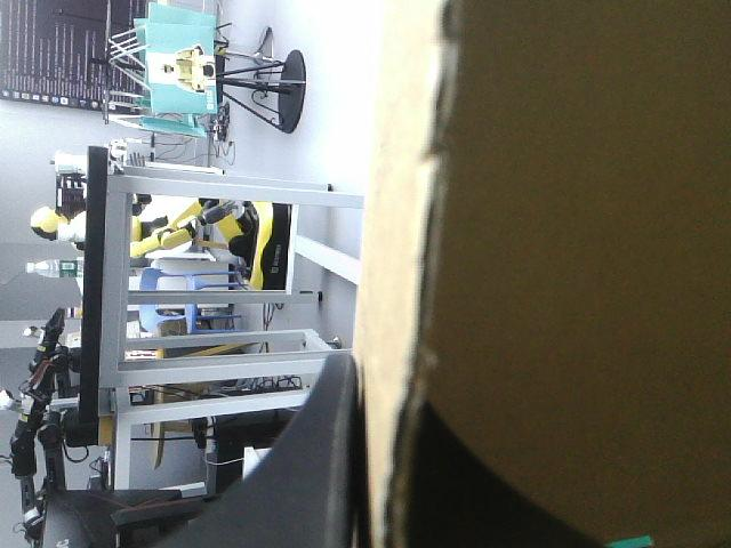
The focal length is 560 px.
Along the camera's viewing axis, point x=150, y=529 is 134 centimeters out.
The vector from point x=150, y=529 to point x=117, y=337 has a length of 46 centimeters.
The straight-line distance between point x=141, y=101 and point x=120, y=187 is 184 centimeters.
